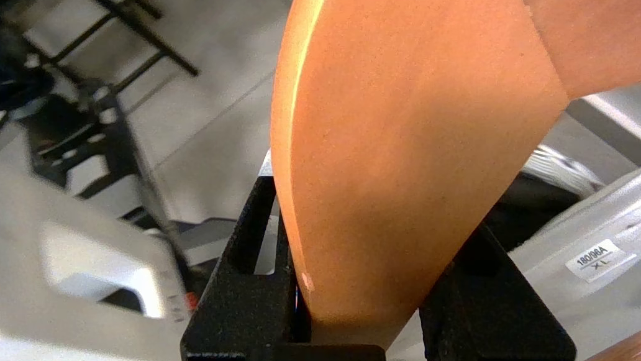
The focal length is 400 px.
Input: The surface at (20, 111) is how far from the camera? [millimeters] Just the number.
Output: 535
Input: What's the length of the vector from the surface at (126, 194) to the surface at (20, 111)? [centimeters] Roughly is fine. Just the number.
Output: 20
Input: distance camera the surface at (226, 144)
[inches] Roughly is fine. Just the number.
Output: 44
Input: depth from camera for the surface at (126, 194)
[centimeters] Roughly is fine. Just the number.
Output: 49
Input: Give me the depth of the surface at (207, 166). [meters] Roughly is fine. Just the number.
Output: 1.11
